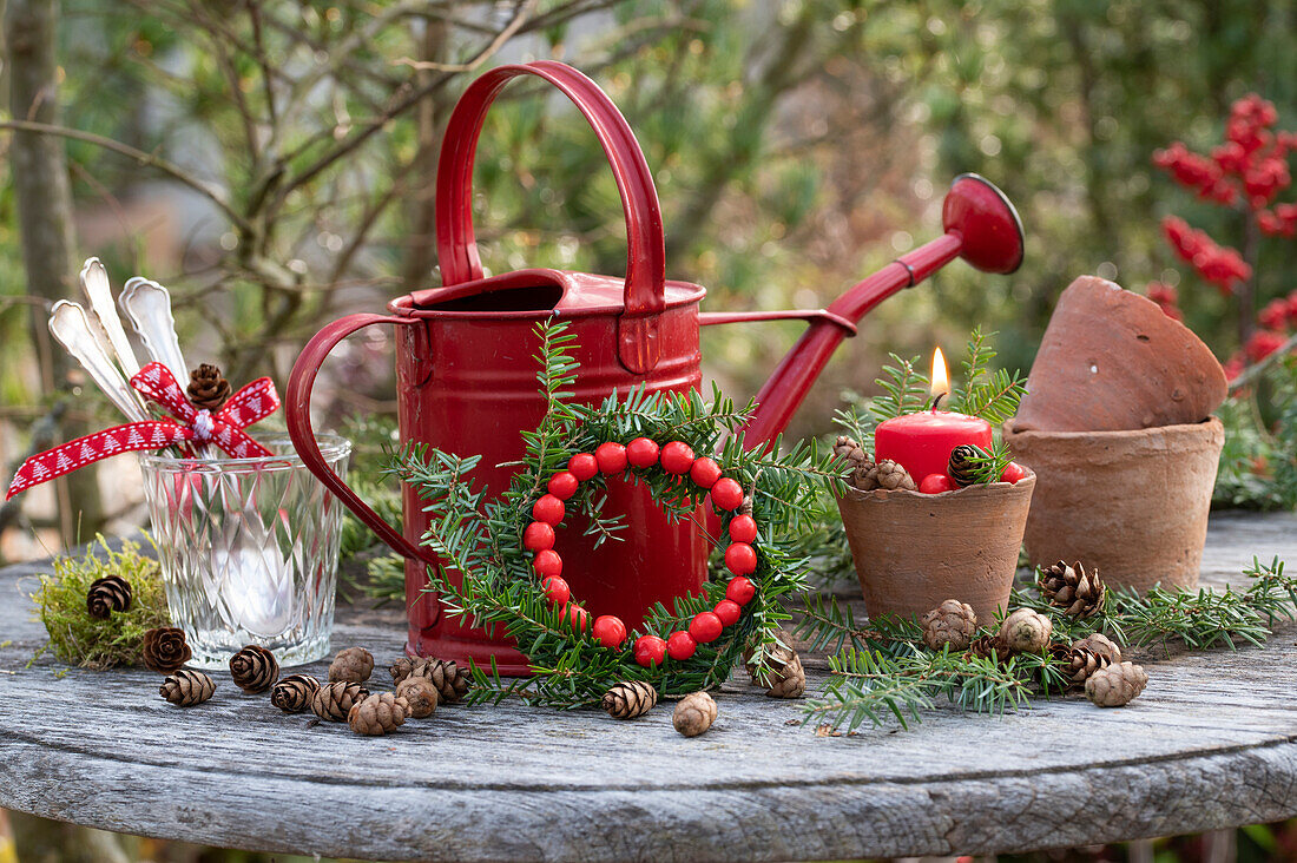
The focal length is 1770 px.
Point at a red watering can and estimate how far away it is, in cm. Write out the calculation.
Location: (611, 351)
Edge pixels: (326, 481), (985, 180)
Size in the image = sqrt((985 - 326)^2 + (481 - 180)^2) = 724 px
Real size ≈ 30.8 cm
Depth = focal length * real size / size in the image = 1770 * 30.8 / 724 = 75.3 cm
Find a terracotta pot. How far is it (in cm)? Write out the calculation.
Location: (1124, 500)
Edge pixels: (1035, 494), (1209, 505)
Size in the image = sqrt((1209 - 1035)^2 + (505 - 494)^2) = 174 px
Real size ≈ 7.8 cm
Depth = focal length * real size / size in the image = 1770 * 7.8 / 174 = 79.3 cm
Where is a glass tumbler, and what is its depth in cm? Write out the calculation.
Location: (249, 549)
Edge pixels: (218, 450), (283, 664)
Size in the image = sqrt((283 - 218)^2 + (664 - 450)^2) = 224 px
Real size ≈ 9.8 cm
Depth = focal length * real size / size in the image = 1770 * 9.8 / 224 = 77.4 cm
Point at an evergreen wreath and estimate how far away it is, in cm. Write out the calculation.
Location: (573, 452)
Edge pixels: (426, 545), (822, 514)
Size in the image = sqrt((822 - 426)^2 + (545 - 514)^2) = 397 px
Real size ≈ 16.3 cm
Depth = focal length * real size / size in the image = 1770 * 16.3 / 397 = 72.7 cm
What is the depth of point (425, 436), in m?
0.770
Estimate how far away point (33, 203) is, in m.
1.046
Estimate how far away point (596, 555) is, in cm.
74.7
